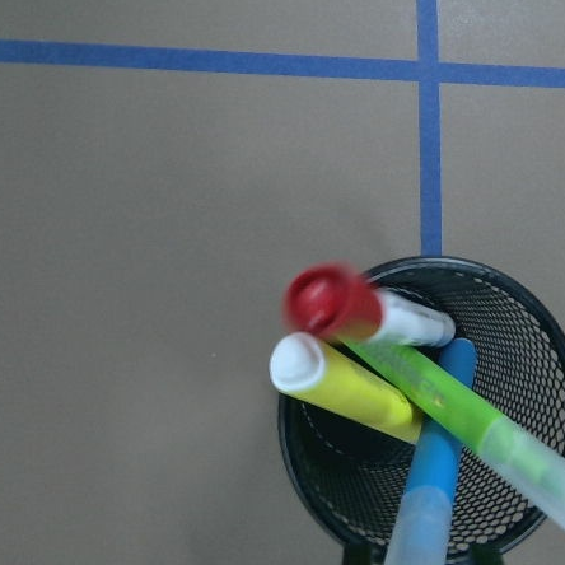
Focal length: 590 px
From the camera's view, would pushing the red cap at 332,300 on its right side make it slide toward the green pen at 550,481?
no

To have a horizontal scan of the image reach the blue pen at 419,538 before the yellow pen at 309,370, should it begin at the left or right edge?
right

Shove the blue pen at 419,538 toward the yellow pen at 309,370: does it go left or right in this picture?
left

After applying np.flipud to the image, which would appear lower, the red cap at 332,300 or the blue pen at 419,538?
the red cap

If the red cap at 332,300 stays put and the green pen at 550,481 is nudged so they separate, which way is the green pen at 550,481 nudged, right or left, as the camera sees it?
right

